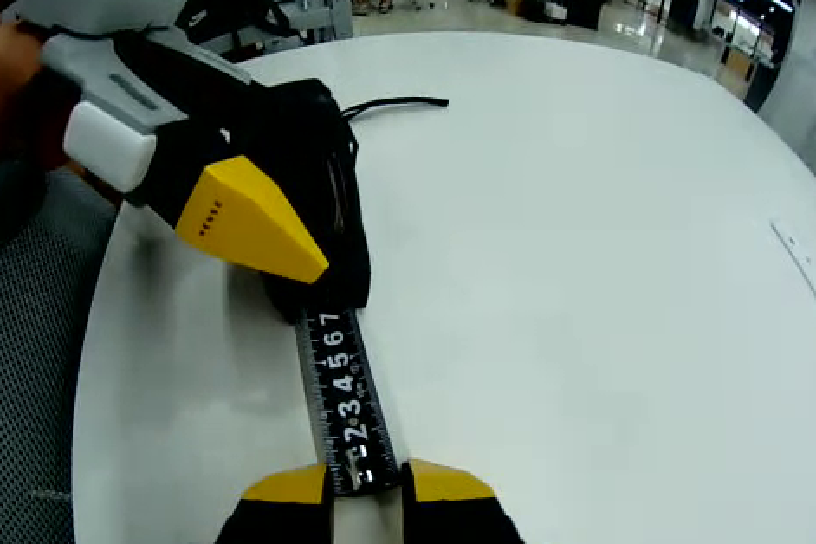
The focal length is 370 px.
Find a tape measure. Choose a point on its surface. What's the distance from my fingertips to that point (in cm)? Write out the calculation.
Where the fingertips would meet: pixel (383, 456), depth ≈ 12.5 cm
Tape measure: pixel (349, 418), depth ≈ 12.7 cm
Ahead = object depth − fingertip depth = 12.7 − 12.5 = 0.2 cm
Right of the fingertips ≈ -1.2 cm
Down from the fingertips ≈ -1.5 cm
Straight-line distance = √(ahead² + right² + down²) = √(0.2² + (-1.2)² + (-1.5)²) = 1.9 cm
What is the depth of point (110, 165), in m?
0.09
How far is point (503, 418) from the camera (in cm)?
13.4
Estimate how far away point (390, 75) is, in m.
0.32
